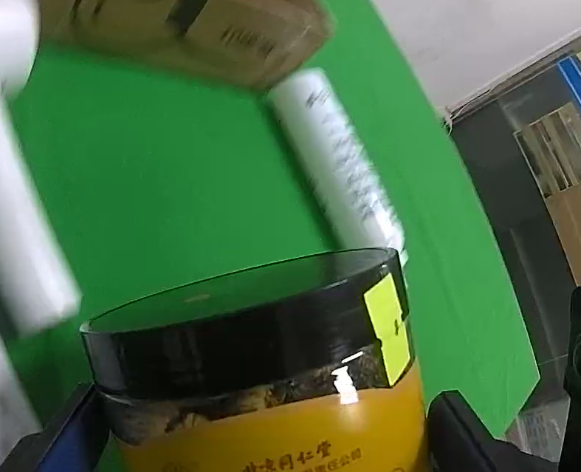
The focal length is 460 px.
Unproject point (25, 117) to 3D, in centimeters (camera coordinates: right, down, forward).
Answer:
(-12.5, -5.8, 18.6)

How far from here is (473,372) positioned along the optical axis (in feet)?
1.342

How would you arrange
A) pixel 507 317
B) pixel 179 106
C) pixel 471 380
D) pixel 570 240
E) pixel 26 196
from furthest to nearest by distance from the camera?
pixel 570 240
pixel 507 317
pixel 471 380
pixel 179 106
pixel 26 196

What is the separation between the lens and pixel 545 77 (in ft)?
6.700

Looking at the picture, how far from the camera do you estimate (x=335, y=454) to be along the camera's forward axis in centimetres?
7.8

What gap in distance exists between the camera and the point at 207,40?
25.2 centimetres

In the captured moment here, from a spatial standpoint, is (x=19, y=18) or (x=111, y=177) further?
(x=111, y=177)

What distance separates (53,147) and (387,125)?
381 millimetres

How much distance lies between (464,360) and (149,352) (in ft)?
1.271

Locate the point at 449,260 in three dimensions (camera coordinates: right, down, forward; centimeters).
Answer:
(16.8, 2.4, 46.1)

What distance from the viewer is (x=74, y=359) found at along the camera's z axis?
0.530ft

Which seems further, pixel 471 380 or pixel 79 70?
pixel 471 380

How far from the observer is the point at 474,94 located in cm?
223.0

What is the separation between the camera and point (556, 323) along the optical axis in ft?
6.729

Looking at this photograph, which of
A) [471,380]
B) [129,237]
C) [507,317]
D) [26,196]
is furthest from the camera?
[507,317]

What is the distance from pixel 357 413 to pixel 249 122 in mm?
256

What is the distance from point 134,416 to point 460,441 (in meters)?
0.070

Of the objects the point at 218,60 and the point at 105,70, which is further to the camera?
the point at 218,60

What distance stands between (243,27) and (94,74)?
0.297 ft

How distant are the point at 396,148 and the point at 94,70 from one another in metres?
0.337

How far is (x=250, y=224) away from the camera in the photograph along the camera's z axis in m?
0.267

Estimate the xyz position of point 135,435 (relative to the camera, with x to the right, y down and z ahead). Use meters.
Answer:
(-0.032, 0.042, 0.085)

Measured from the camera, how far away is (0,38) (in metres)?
0.141
